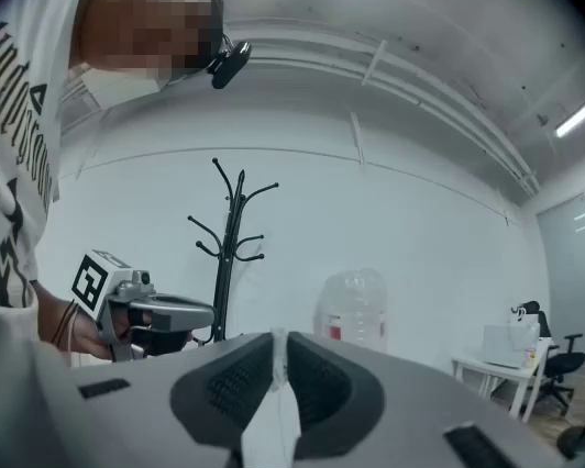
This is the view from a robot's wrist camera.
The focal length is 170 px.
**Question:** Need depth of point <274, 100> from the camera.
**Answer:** 1309 mm

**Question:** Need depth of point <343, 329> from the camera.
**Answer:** 546 mm

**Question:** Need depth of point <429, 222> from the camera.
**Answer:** 1046 mm

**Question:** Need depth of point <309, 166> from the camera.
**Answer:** 1066 mm

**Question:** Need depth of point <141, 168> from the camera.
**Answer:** 958 mm

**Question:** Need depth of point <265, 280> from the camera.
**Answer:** 797 mm

